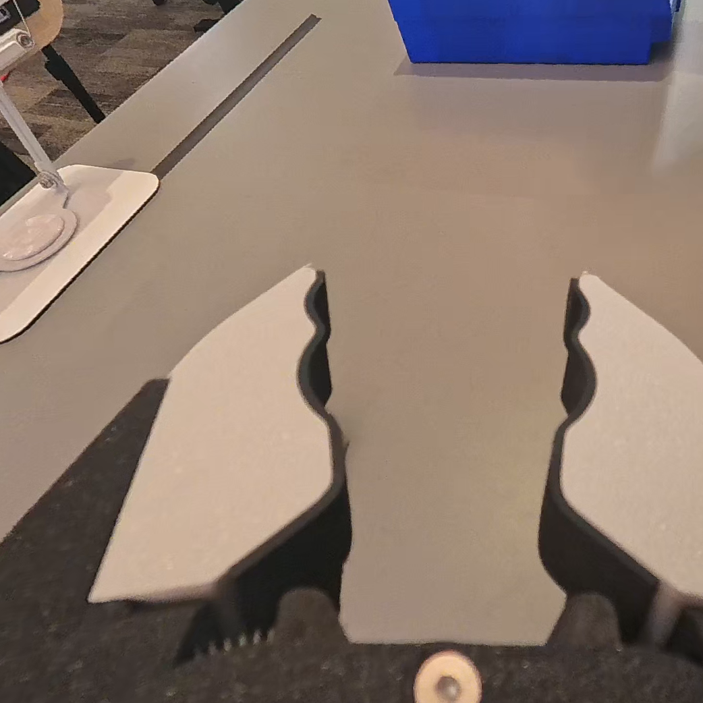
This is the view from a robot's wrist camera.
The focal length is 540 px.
i need the depth for point (237, 117)
Measure in cm. 65.2 cm
Work out how far point (65, 420) is from point (650, 28). Measure in cm. 59.7 cm
Estimate depth: point (245, 403). Measure in cm. 9.1 cm
How far off is point (650, 28) from whoever took this picture? Measure in cm. 44.6 cm
